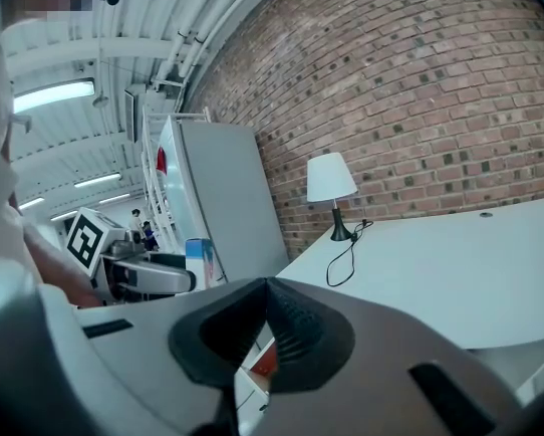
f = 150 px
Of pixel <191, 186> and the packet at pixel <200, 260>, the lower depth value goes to the packet at pixel <200, 260>.
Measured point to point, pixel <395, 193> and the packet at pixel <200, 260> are 80.0 centimetres apart.
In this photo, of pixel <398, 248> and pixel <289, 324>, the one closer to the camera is pixel <289, 324>.
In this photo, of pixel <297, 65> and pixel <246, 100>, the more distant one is pixel <246, 100>.
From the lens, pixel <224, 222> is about 77.4 centimetres away.
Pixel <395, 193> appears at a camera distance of 58.8 centimetres.
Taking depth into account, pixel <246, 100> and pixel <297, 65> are 49.4 centimetres apart.
